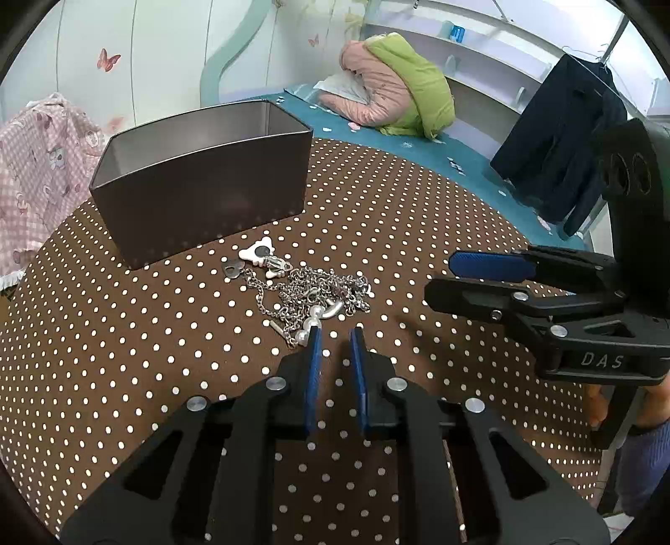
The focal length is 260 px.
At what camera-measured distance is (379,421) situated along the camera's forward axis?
2.68 inches

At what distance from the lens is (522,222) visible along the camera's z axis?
0.853 m

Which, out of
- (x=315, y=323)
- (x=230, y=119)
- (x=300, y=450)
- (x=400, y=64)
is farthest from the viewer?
(x=400, y=64)

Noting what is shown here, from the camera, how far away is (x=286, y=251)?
17.0 centimetres

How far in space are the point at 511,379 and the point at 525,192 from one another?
48.23 inches

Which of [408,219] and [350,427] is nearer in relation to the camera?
[350,427]

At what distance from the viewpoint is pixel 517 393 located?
125 mm

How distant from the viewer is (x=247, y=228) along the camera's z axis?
176mm

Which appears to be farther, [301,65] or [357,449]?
[301,65]

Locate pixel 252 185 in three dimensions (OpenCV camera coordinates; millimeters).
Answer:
(-52, -54, 151)

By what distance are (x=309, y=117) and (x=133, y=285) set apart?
1227mm

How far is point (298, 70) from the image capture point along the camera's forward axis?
126.4 cm

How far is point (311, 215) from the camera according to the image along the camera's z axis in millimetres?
197

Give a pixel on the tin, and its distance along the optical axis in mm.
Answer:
[201,184], 128 mm

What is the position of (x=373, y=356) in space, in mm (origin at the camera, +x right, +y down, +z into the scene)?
(15, 34, 98)

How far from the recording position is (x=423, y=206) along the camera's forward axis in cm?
23.5

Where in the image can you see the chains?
(318, 293)

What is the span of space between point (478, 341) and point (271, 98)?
157.5cm

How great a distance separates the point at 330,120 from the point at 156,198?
121.9cm
